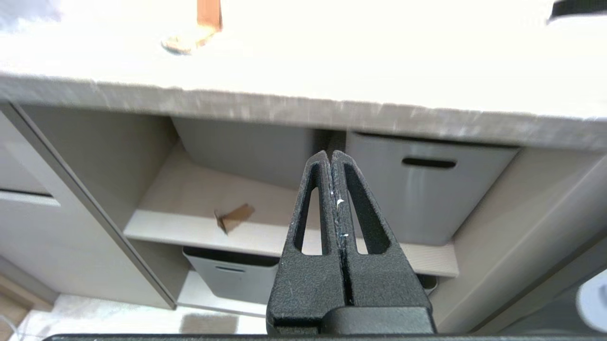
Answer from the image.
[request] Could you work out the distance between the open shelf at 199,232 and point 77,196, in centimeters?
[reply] 24 cm.
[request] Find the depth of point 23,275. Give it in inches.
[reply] 35 in.
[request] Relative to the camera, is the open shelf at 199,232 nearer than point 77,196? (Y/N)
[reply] N.
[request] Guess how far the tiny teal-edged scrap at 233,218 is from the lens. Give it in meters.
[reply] 0.69 m.
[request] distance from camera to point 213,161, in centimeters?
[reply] 75 cm.
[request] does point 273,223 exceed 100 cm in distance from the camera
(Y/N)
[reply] N.
